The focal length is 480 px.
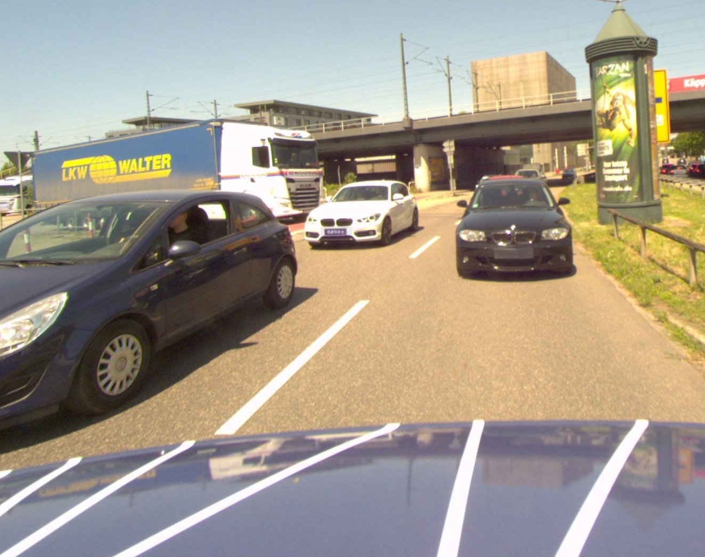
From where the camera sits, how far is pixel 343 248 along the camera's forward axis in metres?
10.4

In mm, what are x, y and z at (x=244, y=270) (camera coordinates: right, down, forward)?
(-1028, -121, 5482)

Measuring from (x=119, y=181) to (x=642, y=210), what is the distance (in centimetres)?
2196

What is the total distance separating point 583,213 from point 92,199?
22.2 metres

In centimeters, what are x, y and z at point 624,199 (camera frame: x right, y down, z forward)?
(616, -165, 985)

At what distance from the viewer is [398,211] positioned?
11626mm

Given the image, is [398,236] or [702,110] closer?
[398,236]

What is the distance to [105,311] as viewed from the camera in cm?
397

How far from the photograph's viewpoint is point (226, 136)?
19447 millimetres

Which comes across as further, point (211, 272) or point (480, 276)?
point (480, 276)

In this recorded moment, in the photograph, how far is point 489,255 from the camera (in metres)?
6.48

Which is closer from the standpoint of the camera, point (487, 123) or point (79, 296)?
point (79, 296)

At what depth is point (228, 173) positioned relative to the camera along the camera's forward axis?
777 inches

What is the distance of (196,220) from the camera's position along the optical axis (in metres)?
5.06

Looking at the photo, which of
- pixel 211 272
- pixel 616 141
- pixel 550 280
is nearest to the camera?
pixel 211 272

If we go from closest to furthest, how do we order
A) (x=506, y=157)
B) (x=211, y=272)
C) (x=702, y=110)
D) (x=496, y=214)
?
(x=211, y=272) < (x=496, y=214) < (x=702, y=110) < (x=506, y=157)

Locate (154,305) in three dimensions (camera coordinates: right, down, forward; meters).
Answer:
(-1.42, 0.16, 4.33)

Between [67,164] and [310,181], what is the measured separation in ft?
45.3

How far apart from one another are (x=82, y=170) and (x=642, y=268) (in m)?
25.8

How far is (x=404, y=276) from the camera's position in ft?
26.7

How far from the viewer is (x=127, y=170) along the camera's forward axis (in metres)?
23.6

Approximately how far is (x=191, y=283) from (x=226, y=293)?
560mm

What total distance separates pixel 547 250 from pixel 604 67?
6.12m
